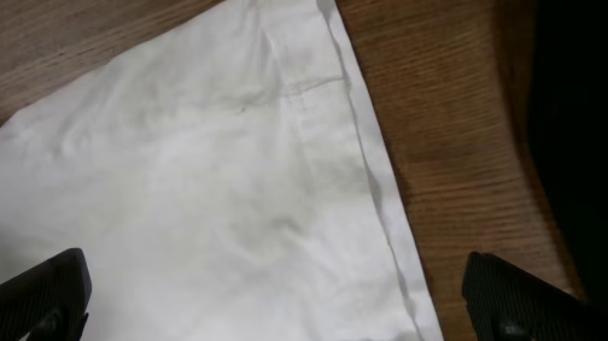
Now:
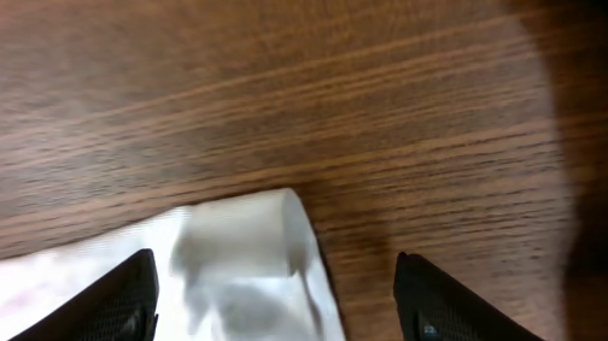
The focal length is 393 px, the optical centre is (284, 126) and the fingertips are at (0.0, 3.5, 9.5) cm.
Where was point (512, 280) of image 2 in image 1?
[460, 8]
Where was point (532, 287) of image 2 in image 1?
[474, 12]
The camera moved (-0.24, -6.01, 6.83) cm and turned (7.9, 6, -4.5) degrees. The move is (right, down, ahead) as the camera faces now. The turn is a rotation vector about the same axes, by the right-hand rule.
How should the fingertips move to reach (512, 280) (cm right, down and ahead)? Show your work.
Match in image 1: (460, 8)
Lens distortion: small
Without the rotation = (460, 8) rotated by (-7.9, -6, 4.5) degrees = (414, 80)
Parallax in y = 80 - 280 = -200 px
Pixels from centre = 80 - 126 = -46 px
Depth = (focal length * move down - pixels from centre * move ahead) / parallax = (393 * (-6.01) - (-46) * 6.83) / (-200) = (-2361.93 - (-314.18)) / (-200) = -2047.75 / (-200) = 10.2 cm
Right of the camera = (x - centre x) * depth / focal length = (512 - 284) * 10.2 / 393 = 5.9 cm
Down from the camera = (y - centre y) * depth / focal length = (280 - 126) * 10.2 / 393 = 4.0 cm
From the fingertips = (right, down, depth) - fingertips = (5.9, 4.0, 10.2) - (0.0, 3.5, 9.5) = (5.9, 0.5, 0.7) cm
Between the fingers? no
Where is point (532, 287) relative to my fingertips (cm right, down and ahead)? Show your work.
Match in image 1: (474, 12)
Lens distortion: small
Without the rotation = (474, 12) rotated by (-7.9, -6, 4.5) degrees = (427, 85)
Parallax in y = 85 - 287 = -202 px
Pixels from centre = 85 - 126 = -41 px
Depth = (focal length * move down - pixels from centre * move ahead) / parallax = (393 * (-6.01) - (-41) * 6.83) / (-202) = (-2361.93 - (-280.03)) / (-202) = -2081.9 / (-202) = 10.3 cm
Right of the camera = (x - centre x) * depth / focal length = (532 - 284) * 10.3 / 393 = 6.5 cm
Down from the camera = (y - centre y) * depth / focal length = (287 - 126) * 10.3 / 393 = 4.2 cm
From the fingertips = (right, down, depth) - fingertips = (6.5, 4.2, 10.3) - (0.0, 3.5, 9.5) = (6.5, 0.7, 0.8) cm
Between the fingers? no
